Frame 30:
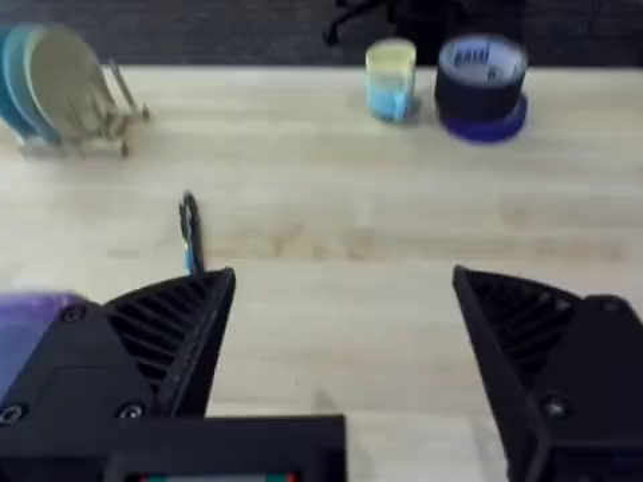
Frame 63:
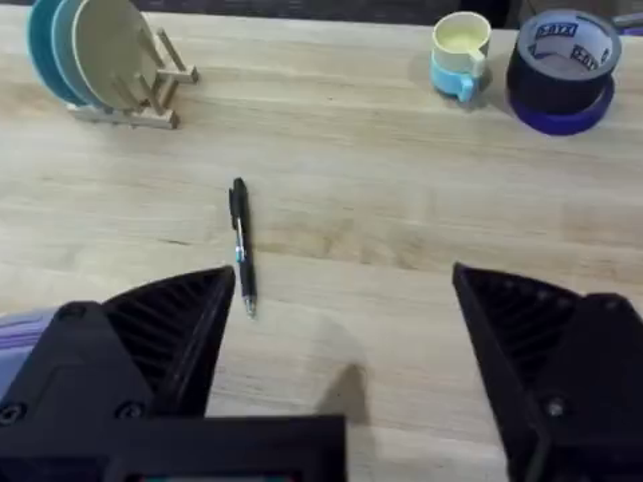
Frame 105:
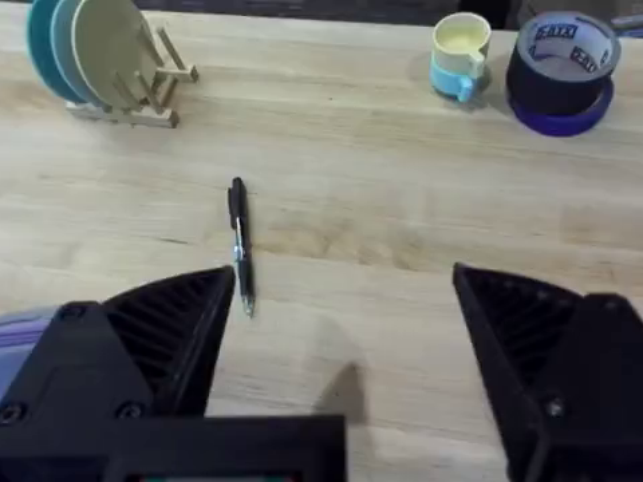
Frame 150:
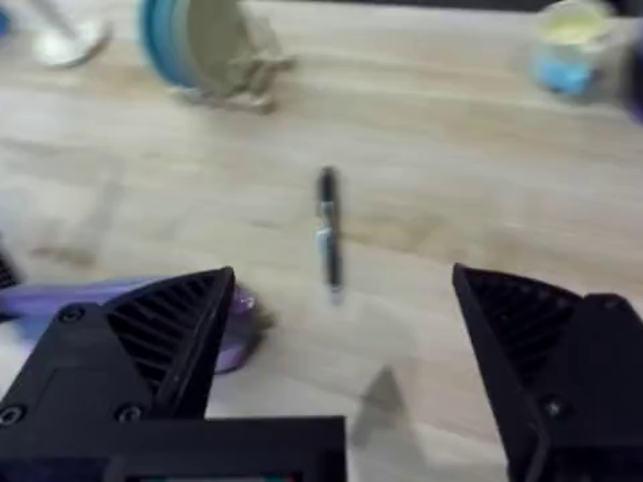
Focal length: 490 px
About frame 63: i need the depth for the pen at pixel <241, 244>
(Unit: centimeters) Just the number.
46.7

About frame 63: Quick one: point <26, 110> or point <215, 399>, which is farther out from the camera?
point <26, 110>

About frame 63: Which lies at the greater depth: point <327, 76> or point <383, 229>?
point <327, 76>

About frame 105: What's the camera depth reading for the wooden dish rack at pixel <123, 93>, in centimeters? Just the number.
52.1

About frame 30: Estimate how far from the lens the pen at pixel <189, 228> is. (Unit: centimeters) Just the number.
48.1

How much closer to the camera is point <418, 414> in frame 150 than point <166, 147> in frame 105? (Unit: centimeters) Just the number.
15.1

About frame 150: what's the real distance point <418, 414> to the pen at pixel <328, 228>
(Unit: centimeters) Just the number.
18.3

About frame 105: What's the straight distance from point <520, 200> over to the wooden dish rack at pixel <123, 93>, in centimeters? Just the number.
42.0

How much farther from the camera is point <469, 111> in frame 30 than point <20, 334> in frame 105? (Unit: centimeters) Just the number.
16.7

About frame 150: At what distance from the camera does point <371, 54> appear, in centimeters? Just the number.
56.0

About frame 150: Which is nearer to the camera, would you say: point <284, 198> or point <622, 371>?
point <622, 371>

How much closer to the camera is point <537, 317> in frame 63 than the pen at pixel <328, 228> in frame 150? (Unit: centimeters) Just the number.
32.7

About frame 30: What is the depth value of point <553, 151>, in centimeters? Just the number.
52.9

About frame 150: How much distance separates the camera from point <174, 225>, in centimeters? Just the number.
52.0

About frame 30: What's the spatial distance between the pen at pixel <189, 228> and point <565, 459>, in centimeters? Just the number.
42.6

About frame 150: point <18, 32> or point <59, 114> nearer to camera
point <59, 114>

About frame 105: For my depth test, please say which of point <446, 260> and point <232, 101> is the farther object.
point <232, 101>

